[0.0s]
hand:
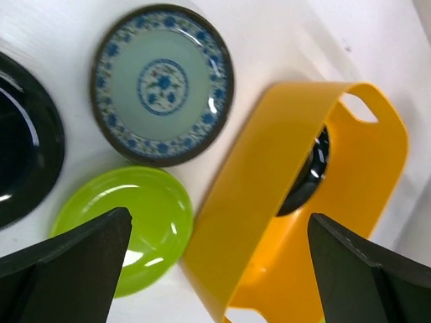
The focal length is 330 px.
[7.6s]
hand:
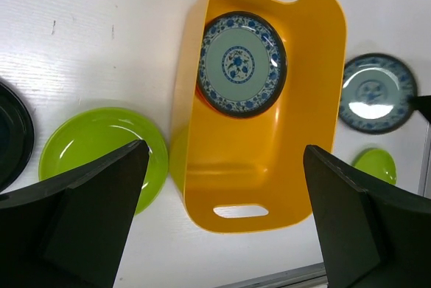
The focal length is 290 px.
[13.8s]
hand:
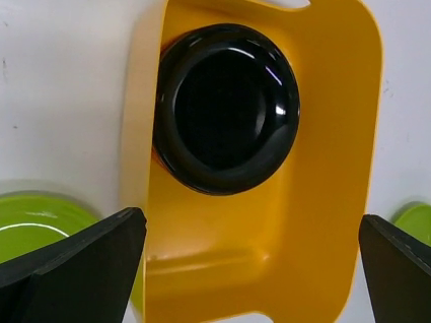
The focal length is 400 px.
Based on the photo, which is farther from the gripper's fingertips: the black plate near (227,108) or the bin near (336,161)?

The bin

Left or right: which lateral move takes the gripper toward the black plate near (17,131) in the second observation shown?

Left

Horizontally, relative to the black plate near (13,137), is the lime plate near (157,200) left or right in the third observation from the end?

Right

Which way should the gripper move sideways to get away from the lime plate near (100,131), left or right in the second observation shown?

Right

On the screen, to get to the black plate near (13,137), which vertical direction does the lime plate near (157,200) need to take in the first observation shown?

Up

